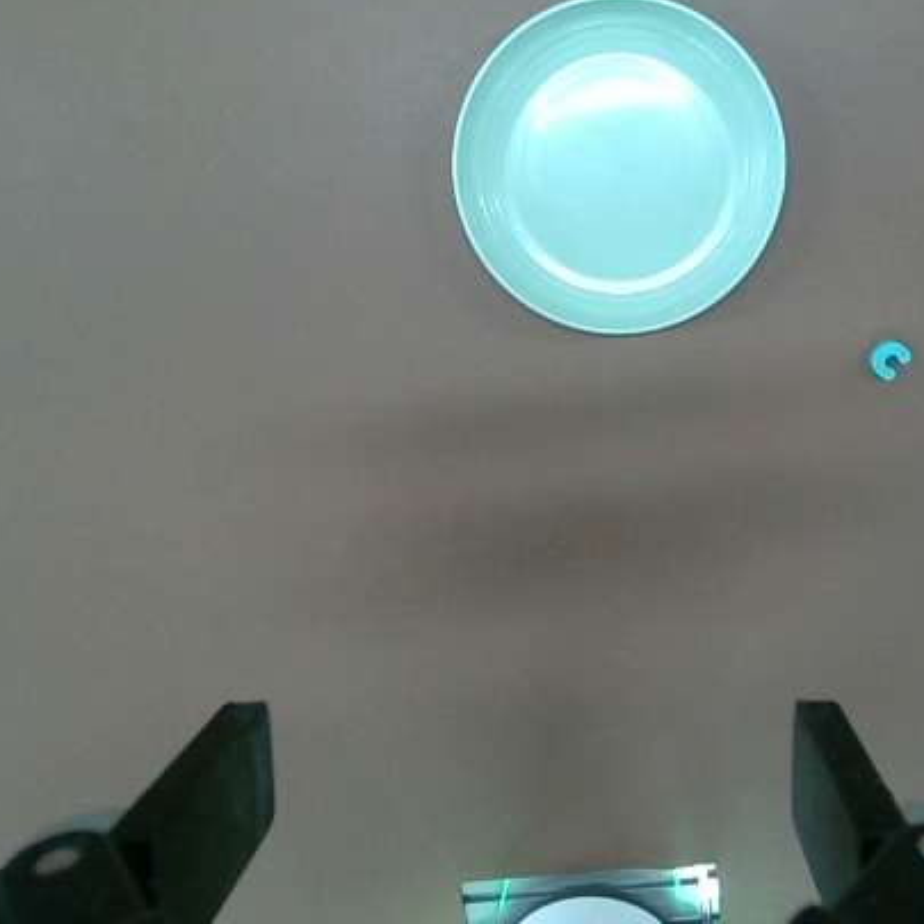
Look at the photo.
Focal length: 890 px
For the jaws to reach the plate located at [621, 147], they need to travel 3 cm to the right, 17 cm up and 39 cm forward.
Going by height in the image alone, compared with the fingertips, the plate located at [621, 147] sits higher.
